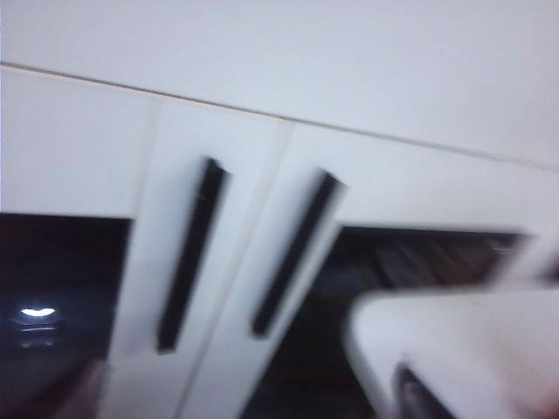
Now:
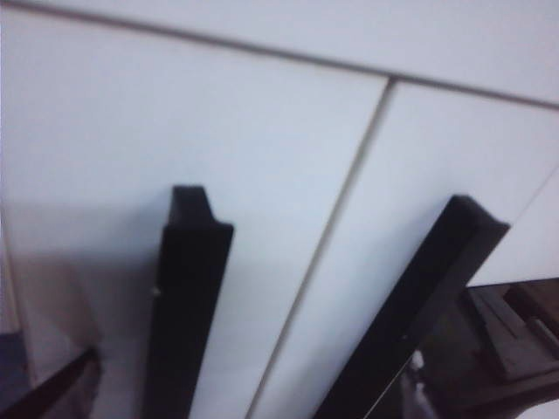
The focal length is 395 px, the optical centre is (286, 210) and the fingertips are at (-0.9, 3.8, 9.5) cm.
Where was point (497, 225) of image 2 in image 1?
[344, 185]
